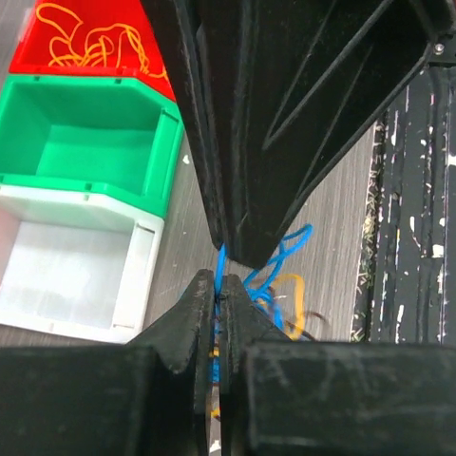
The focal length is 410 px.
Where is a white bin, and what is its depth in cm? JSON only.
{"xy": [46, 261], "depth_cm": 42.9}
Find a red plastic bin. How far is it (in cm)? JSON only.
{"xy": [48, 42], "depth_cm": 45.1}
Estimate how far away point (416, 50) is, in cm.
10.7
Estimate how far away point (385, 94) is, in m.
0.112
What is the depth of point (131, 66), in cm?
48.2
